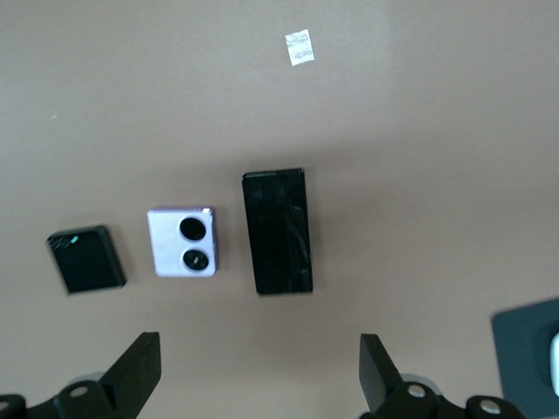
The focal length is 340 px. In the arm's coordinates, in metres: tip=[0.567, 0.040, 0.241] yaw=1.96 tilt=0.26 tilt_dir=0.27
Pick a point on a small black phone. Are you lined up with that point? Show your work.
Small black phone: pixel (274, 194)
Going straight down, the gripper lands at: (278, 198)
Error right in the image ~ -0.004 m
Error up in the image ~ 0.005 m
Image right, in the arm's axes = (cos(yaw), sin(yaw)) = (cos(1.96), sin(1.96)) = (-0.379, 0.925)
Image up, in the arm's axes = (-sin(yaw), cos(yaw)) = (-0.925, -0.379)
Move = error right * image right + error up * image up = -0.004 * (-0.379, 0.925) + 0.005 * (-0.925, -0.379) = (-0.003, -0.006) m
New position = tip + move = (0.567, 0.040) + (-0.003, -0.006) = (0.564, 0.034) m
Distance to move = sqrt((-0.003)**2 + (-0.006)**2) = 0.007 m
Lined up (within 0.02 m)? 0.007 < 0.02, so yes
